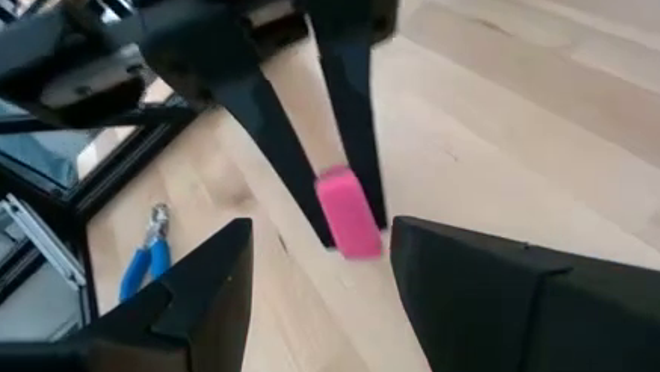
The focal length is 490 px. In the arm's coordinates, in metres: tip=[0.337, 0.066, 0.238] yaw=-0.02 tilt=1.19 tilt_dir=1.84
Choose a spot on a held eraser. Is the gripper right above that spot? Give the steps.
Held eraser: pixel (351, 213)
Spot straight below the gripper: below the picture
Gap right in the picture ≈ -0.007 m
Gap up in the picture ≈ 0.025 m
Picture right, in the arm's axes = (cos(yaw), sin(yaw)) = (cos(-0.02), sin(-0.02)) = (1.000, -0.020)
Picture up, in the arm's axes = (-sin(yaw), cos(yaw)) = (0.020, 1.000)
Move = gap right × picture right + gap up × picture up = -0.007 × (1.000, -0.020) + 0.025 × (0.020, 1.000) = (-0.007, 0.025) m
New position = tip + move = (0.337, 0.066) + (-0.007, 0.025) = (0.330, 0.091) m
Distance to move = √((-0.007)² + 0.025²) = 0.026 m
Lined up (within 0.02 m)? 0.026 ≥ 0.02, so no
